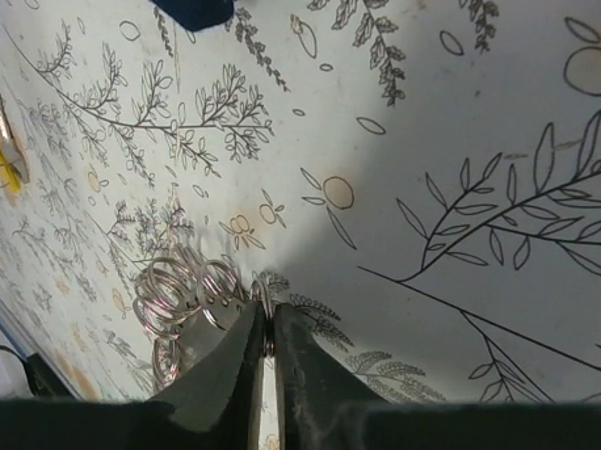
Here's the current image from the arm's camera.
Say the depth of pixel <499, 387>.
About 4.2 inches
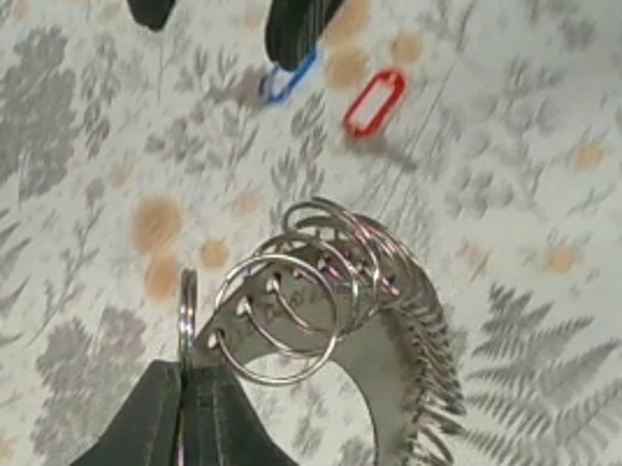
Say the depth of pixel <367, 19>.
About 23.2 inches
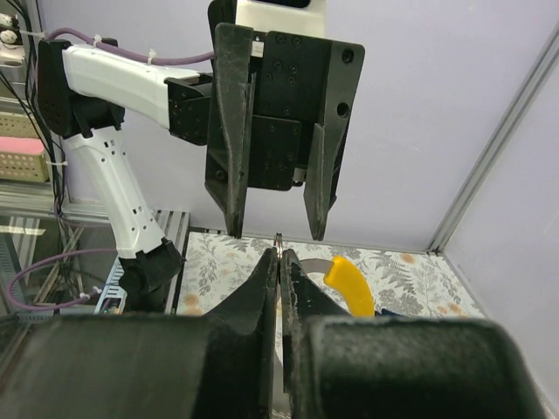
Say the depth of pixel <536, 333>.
About 27.8 inches
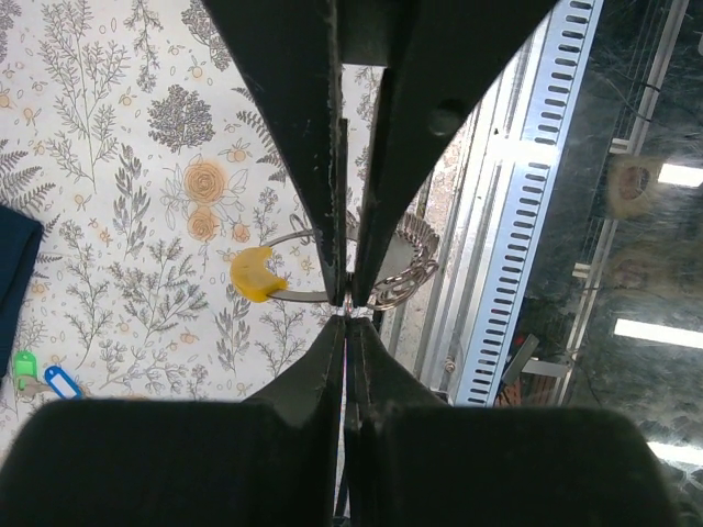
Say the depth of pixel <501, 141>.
About 15.1 inches
